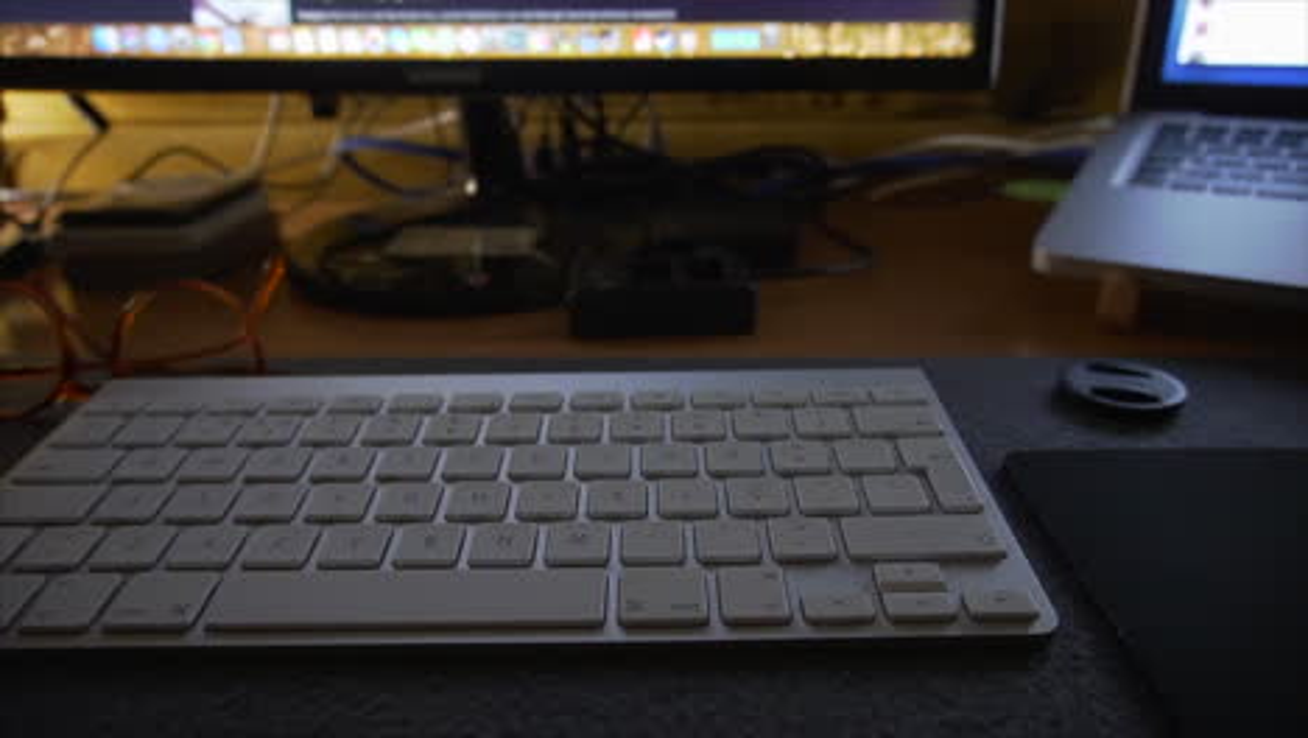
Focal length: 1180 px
Measured from the camera, the point at <197, 62> is 0.487 metres away.
In this photo, of the black electronic device at <663, 294> and the spacebar key at <409, 599>, the more distant one is the black electronic device.
In this image, the depth of the point at <320, 616> is roughly 0.280 metres.
